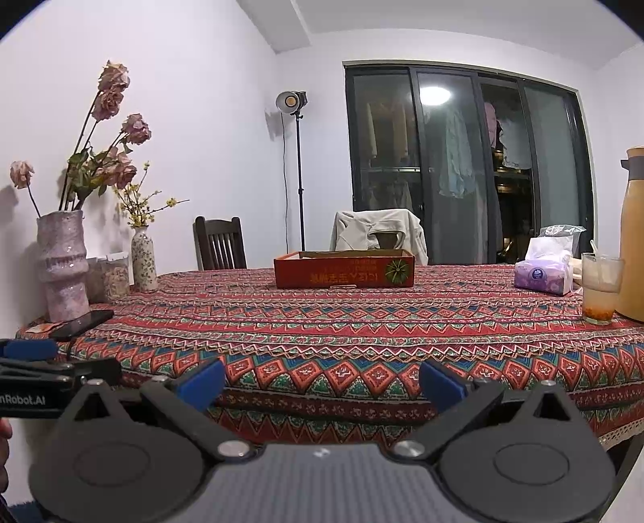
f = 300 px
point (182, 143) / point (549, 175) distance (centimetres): 272
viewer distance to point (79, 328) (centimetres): 40
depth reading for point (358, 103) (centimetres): 216
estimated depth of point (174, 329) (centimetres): 42
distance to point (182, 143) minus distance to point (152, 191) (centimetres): 15
